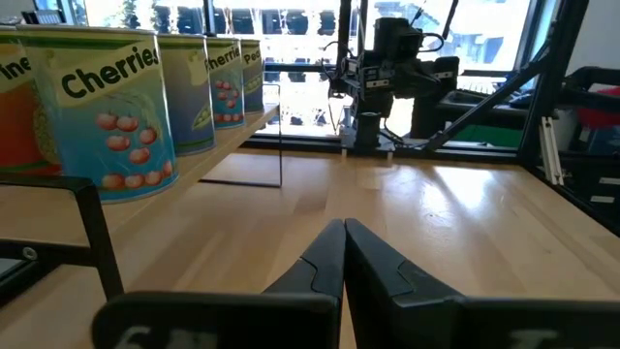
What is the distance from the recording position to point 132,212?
181mm

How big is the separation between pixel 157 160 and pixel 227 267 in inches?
8.06

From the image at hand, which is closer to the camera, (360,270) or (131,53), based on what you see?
(360,270)

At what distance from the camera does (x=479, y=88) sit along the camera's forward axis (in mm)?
1139

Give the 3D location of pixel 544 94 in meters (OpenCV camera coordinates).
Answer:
(0.485, -0.174, 0.649)

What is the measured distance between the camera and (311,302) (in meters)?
0.04

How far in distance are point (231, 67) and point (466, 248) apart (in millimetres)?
370

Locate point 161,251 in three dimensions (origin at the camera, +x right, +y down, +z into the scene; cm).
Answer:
(-19.1, 9.3, 39.3)

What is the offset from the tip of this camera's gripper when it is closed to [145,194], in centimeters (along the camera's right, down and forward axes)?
(-11.6, -0.9, 8.9)

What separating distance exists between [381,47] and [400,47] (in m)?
0.05

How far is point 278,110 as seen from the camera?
52.0 cm

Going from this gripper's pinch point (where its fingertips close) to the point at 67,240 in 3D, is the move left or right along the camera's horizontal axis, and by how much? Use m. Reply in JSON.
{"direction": "left", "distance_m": 0.132}

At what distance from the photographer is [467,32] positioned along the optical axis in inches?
121.79

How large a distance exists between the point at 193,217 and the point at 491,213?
0.47 m

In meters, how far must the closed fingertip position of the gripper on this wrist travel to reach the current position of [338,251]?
0.03

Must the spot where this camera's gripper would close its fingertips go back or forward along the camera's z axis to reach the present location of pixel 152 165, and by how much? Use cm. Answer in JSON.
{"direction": "forward", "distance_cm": 8.8}

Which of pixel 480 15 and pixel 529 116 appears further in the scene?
pixel 480 15

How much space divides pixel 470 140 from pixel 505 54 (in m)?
2.72

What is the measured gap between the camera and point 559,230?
0.46 m

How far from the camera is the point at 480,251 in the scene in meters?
0.41

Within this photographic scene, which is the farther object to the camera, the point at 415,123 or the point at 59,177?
the point at 415,123

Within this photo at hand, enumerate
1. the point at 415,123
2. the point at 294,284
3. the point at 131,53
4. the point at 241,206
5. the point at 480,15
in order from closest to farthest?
the point at 294,284, the point at 131,53, the point at 241,206, the point at 415,123, the point at 480,15

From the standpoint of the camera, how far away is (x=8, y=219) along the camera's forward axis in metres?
0.17

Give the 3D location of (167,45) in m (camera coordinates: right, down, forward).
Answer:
(-0.112, -0.102, 0.240)

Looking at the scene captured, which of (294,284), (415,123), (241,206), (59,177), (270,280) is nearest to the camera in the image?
(294,284)

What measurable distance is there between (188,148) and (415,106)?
0.97 m

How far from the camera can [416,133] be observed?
3.696 feet
